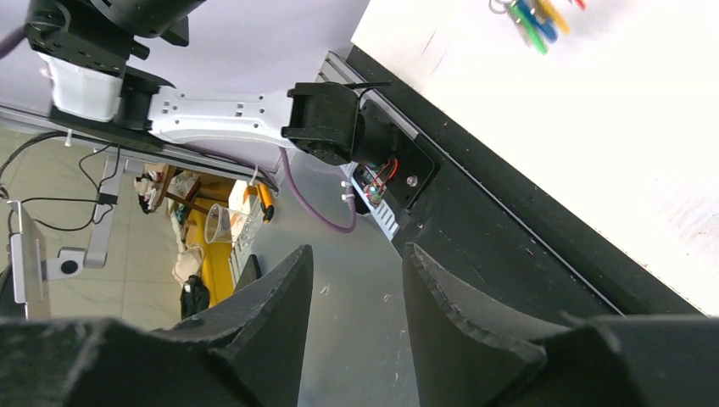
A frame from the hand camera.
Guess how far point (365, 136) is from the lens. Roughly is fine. roughly 18 inches
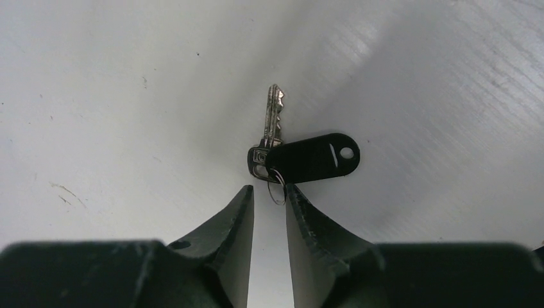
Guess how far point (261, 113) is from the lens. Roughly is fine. roughly 6 inches
